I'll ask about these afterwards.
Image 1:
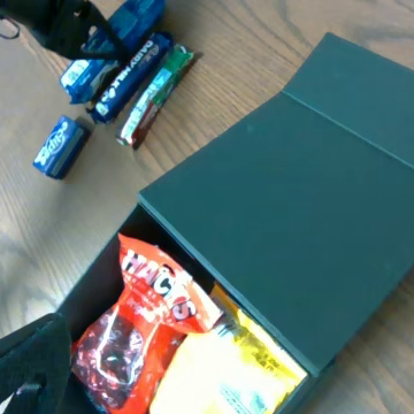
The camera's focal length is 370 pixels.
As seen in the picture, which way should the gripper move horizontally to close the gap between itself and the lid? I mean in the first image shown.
right
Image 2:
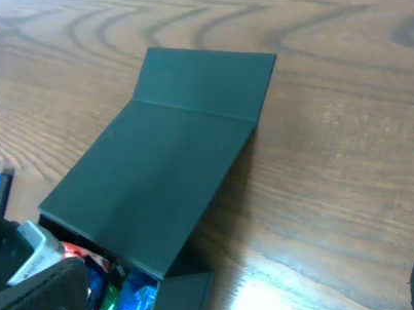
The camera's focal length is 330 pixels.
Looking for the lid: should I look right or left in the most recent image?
left
